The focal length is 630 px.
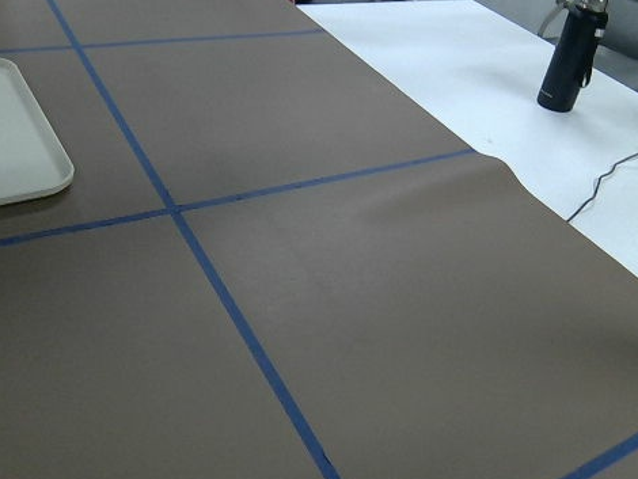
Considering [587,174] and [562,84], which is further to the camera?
[562,84]

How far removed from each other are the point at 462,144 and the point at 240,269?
38.7 centimetres

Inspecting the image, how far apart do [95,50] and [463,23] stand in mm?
954

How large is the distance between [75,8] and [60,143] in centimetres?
40.9

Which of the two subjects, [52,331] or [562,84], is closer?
[52,331]

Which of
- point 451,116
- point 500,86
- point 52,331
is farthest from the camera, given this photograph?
point 500,86

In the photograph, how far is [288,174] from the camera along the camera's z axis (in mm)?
705

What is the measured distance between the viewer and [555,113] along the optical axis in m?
1.187

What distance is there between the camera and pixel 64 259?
555mm

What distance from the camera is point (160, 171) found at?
67.8cm

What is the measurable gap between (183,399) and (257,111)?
17.92 inches

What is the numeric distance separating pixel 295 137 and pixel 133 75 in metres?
0.247

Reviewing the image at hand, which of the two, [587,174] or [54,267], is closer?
[54,267]

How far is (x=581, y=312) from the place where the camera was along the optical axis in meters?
0.582

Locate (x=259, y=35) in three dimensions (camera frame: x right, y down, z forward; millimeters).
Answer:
(-94, -326, 1013)

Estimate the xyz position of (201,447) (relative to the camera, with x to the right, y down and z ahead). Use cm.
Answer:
(-7.9, 14.1, 42.7)

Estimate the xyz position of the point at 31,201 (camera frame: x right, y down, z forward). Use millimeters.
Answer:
(-274, -36, 612)

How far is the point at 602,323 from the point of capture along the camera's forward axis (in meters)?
0.573

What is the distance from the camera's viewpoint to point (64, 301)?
51.6 cm

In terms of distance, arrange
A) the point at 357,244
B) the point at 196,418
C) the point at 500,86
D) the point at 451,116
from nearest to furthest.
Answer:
1. the point at 196,418
2. the point at 357,244
3. the point at 451,116
4. the point at 500,86

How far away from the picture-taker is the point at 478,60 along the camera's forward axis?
4.427 feet

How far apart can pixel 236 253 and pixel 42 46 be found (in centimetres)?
50.0

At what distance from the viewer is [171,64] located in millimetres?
889
